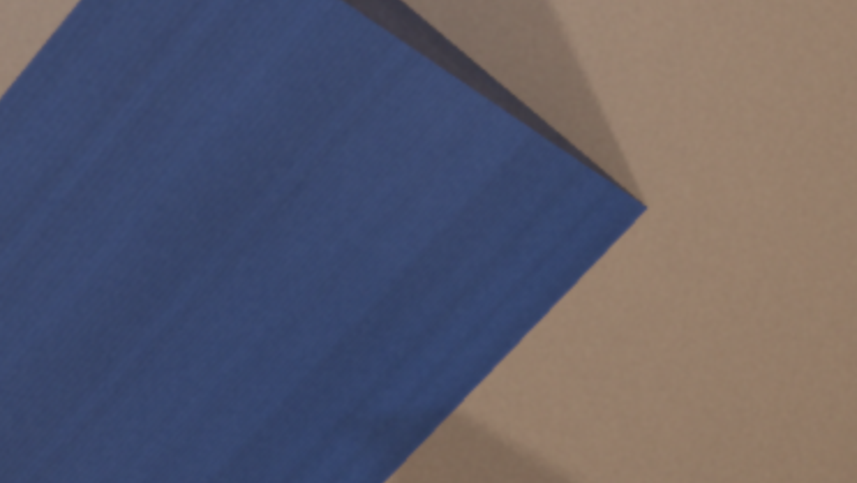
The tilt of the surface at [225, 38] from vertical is 61°.
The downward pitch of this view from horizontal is 66°.
